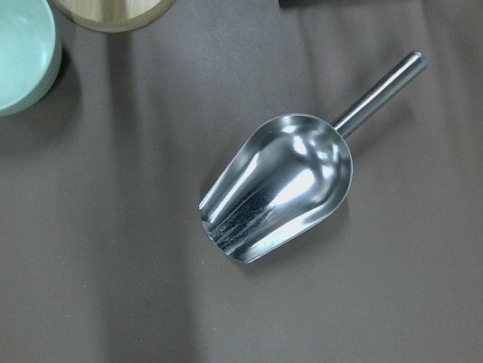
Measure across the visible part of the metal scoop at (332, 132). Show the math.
Real size ~ 23.5 cm
Edges: (219, 246), (413, 52)
Size in the image = sqrt((413 - 219)**2 + (246 - 52)**2) = 274 px
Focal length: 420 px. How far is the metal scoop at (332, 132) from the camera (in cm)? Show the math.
Distance from the camera = focal length * real size / size in the image = 420 * 23.5 / 274 = 36.0 cm
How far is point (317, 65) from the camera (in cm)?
40.6
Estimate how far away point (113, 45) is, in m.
0.417
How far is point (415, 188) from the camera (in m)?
0.391
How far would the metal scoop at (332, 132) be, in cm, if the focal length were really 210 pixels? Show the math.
Distance from the camera = focal length * real size / size in the image = 210 * 23.5 / 274 = 18.0 cm
